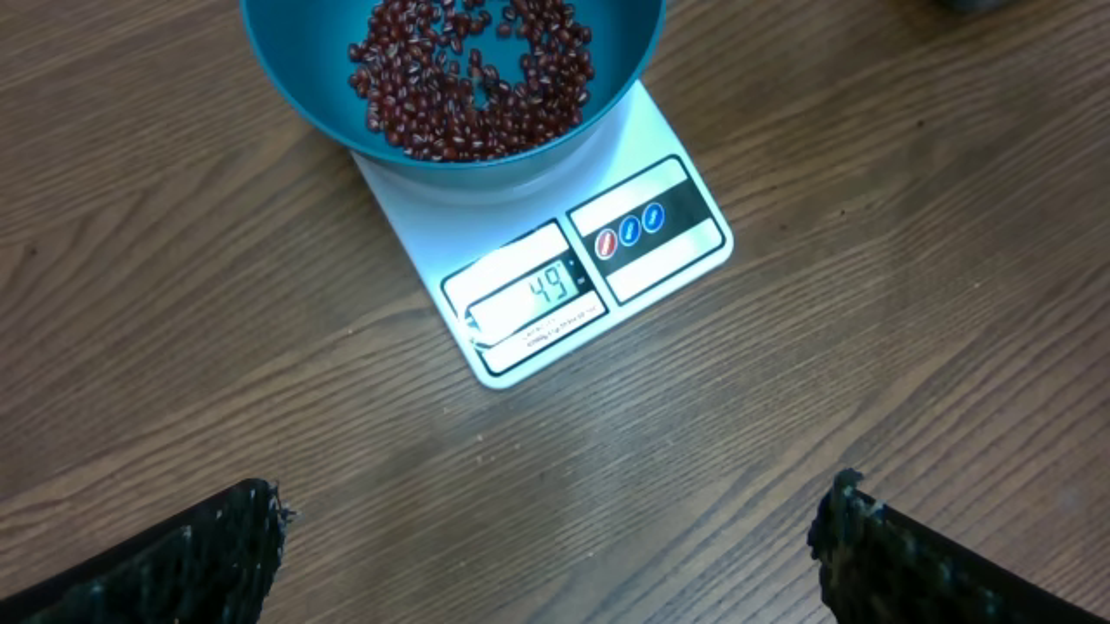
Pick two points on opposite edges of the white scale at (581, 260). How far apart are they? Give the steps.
Actual size ~ 15.2 cm
Edge pixels: (421, 277), (675, 134)
Size in pixels = sqrt((675 - 421)**2 + (277 - 134)**2) = 291 px
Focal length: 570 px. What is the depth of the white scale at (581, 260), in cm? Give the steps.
Distance = focal length * actual size / size in pixels = 570 * 15.2 / 291 = 29.8 cm
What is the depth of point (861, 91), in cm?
33.2
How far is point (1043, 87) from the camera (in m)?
0.34
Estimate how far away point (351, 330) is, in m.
0.30
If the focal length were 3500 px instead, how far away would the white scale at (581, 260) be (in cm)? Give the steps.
Distance = focal length * actual size / size in pixels = 3500 * 15.2 / 291 = 182.8 cm
